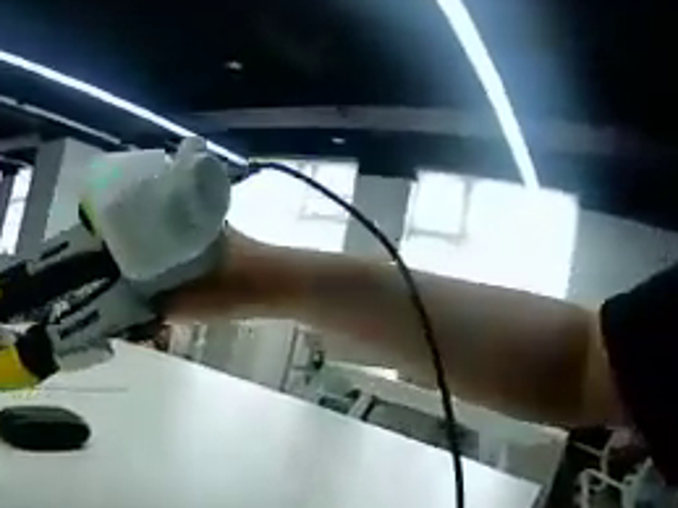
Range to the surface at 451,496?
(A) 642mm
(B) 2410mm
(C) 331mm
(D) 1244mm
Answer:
(A)
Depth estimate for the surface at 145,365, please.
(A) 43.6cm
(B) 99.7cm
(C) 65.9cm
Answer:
(B)
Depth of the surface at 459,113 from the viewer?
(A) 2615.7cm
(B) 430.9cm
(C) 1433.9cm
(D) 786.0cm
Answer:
(B)
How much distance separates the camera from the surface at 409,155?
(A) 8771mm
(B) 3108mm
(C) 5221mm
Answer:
(C)
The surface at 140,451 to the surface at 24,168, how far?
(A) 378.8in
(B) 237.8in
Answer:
(B)
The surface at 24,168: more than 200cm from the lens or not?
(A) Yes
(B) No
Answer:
(A)
